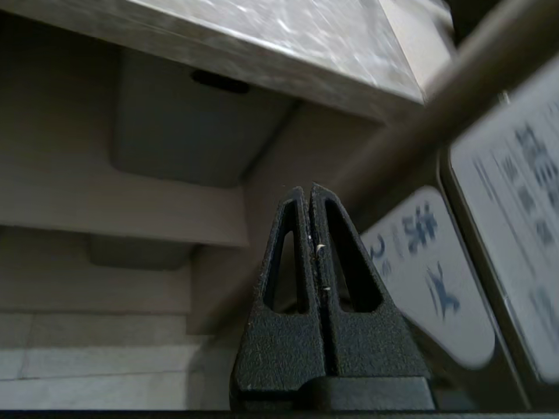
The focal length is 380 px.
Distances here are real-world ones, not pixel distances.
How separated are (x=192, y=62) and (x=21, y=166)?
44.9 cm

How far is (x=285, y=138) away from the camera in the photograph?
61.2 cm

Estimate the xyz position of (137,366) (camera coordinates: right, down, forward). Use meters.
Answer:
(-0.344, 0.381, 0.909)

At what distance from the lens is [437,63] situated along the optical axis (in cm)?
42.6

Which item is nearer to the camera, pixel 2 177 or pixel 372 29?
pixel 372 29

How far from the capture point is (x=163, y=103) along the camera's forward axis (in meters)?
0.515

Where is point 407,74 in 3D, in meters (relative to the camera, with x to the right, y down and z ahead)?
(0.128, -0.136, 0.378)

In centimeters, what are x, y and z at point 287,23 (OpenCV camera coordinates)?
(0.7, -15.8, 32.0)

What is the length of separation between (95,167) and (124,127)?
0.132 m

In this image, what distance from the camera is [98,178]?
2.076 feet

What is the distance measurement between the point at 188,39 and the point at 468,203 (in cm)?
24.9

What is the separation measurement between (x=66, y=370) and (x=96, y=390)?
0.267 feet

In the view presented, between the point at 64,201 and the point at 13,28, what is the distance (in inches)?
15.35

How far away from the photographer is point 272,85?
0.323 meters

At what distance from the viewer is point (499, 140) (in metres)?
0.283

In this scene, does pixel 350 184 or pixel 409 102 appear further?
pixel 350 184

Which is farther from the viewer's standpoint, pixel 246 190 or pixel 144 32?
pixel 246 190

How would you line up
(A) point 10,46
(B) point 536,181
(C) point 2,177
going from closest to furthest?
(B) point 536,181
(C) point 2,177
(A) point 10,46

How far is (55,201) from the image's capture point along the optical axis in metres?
0.582

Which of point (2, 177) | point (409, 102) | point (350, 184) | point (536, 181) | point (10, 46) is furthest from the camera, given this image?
point (10, 46)

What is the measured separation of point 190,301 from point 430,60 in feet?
2.697

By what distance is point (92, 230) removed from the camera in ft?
1.932

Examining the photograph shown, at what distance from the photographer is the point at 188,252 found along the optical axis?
92.6 centimetres
